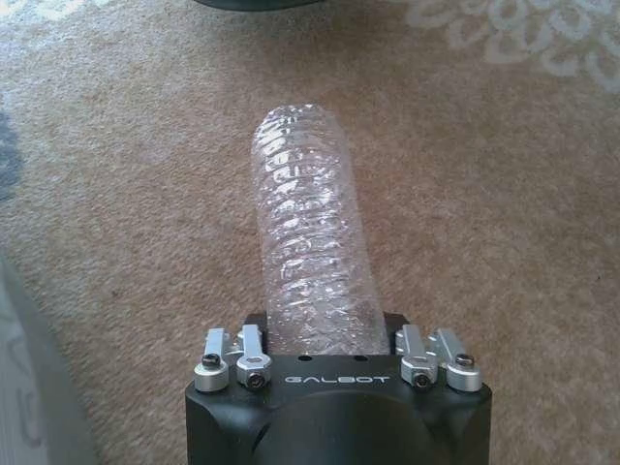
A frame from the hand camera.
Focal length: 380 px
farther target (the surface at (590, 70), the surface at (47, 67)) - The surface at (47, 67)
the surface at (442, 56) depth (from camera) - 14 in
range to the surface at (591, 301) - 9 in
foreground pick, the surface at (556, 245) vs the surface at (300, 84) - The surface at (556, 245)
the surface at (364, 82) distance from viewpoint - 13 in
the surface at (556, 245) / the surface at (300, 84) distance - 9 in
